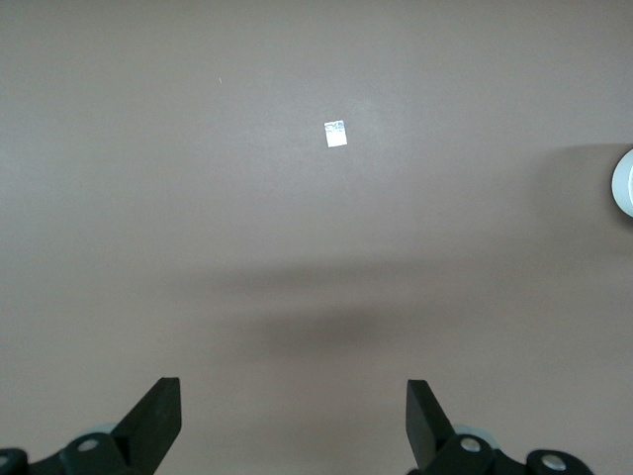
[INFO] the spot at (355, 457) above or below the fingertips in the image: Below.
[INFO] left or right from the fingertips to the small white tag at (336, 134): Right.
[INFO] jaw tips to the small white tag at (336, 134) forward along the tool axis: 341 mm.
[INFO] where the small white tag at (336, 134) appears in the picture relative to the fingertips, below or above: Above.
